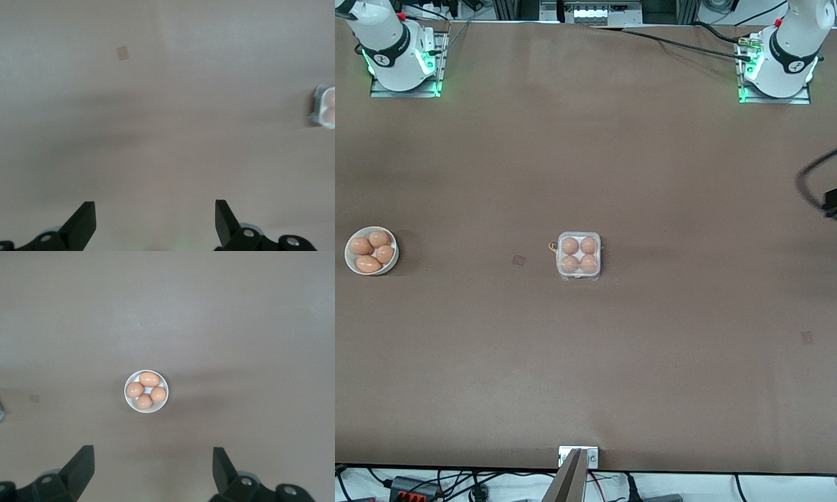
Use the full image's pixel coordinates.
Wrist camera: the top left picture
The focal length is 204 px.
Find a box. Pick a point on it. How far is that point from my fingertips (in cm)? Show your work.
Where the fingertips would meet: at (156, 204), depth ≈ 16.4 cm
Box: at (324, 106), depth ≈ 50.5 cm
Forward = object depth - fingertip depth = 50.5 - 16.4 = 34.1 cm
Right of the fingertips ≈ 40.1 cm
Down from the fingertips ≈ -11.6 cm
Straight-line distance = √(forward² + right² + down²) = √(34.1² + 40.1² + (-11.6)²) = 53.9 cm
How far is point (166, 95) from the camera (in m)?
0.516
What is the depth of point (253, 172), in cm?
59.1
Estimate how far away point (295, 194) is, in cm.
61.8
